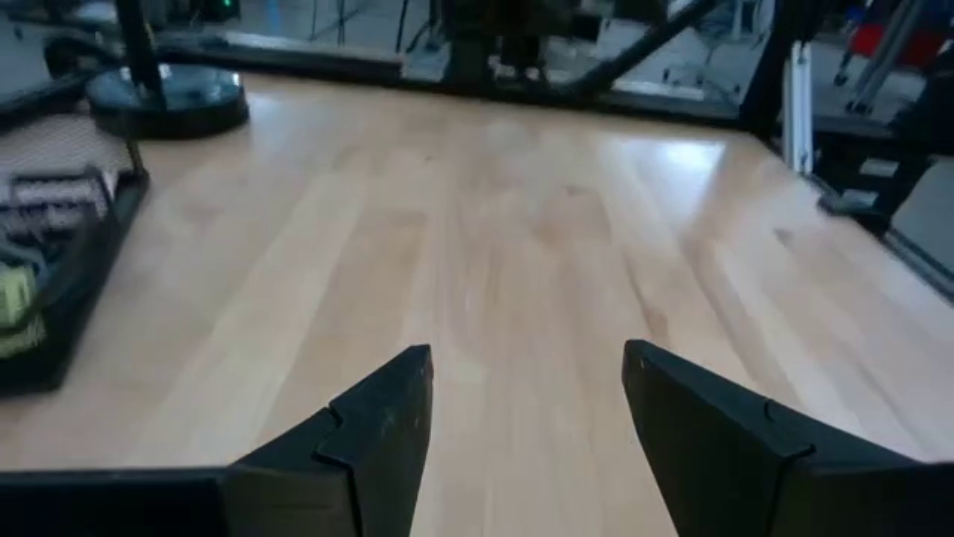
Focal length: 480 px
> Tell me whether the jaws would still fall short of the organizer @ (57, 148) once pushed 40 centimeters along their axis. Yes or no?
No
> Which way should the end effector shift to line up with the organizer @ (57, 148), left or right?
Left
